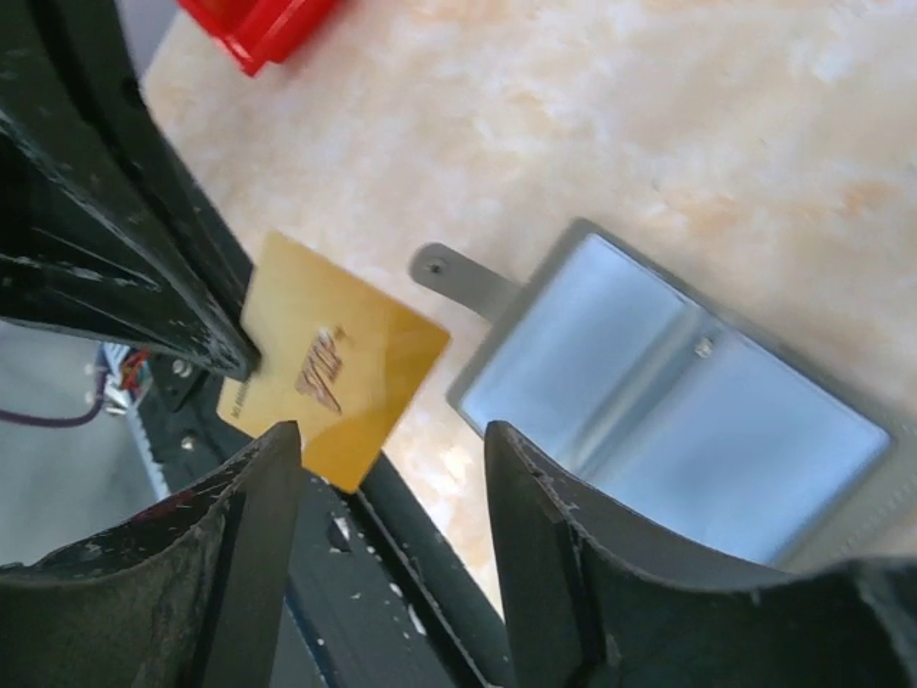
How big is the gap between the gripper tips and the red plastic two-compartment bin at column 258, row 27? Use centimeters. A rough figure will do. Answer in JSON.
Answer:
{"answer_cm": 36}
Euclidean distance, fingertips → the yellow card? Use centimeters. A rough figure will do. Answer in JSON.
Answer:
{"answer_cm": 3}
